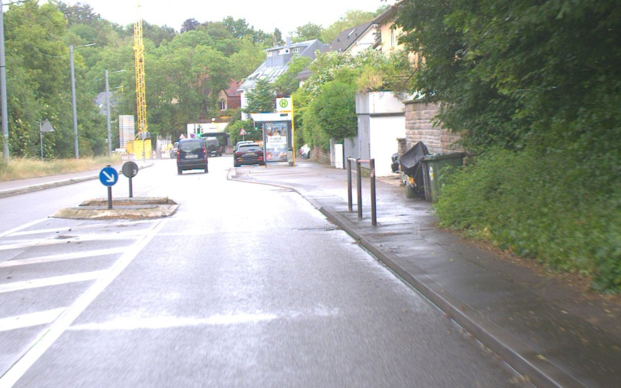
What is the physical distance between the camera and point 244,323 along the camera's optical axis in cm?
1295

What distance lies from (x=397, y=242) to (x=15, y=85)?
182ft

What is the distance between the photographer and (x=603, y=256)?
44.5 feet

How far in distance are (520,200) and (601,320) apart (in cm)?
640

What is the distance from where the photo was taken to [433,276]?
15910 mm

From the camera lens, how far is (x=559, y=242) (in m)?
15.6

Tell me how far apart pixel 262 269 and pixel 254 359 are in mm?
7262

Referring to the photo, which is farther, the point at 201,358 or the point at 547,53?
the point at 547,53

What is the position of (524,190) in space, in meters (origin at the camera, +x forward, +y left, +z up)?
(18.55, -2.58, 0.04)

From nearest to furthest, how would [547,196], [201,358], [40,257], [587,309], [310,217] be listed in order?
[201,358], [587,309], [547,196], [40,257], [310,217]

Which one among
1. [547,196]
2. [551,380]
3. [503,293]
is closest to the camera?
[551,380]

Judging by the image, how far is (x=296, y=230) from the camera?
85.7 ft

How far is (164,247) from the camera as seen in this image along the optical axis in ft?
72.4

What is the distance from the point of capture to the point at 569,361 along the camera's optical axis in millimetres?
10032

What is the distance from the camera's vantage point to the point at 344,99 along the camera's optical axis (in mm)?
68705

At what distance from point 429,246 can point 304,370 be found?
31.7 feet

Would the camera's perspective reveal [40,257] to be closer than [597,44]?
No

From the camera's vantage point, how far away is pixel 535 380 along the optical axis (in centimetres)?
985

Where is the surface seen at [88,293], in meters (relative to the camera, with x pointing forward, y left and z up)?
(15.34, 2.22, -0.99)

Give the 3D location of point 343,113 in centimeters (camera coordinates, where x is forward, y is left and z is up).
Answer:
(6870, -149, 360)

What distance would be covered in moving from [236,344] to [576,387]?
338 centimetres

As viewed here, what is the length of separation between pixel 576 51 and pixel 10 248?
336 inches

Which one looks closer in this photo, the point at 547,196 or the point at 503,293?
the point at 503,293
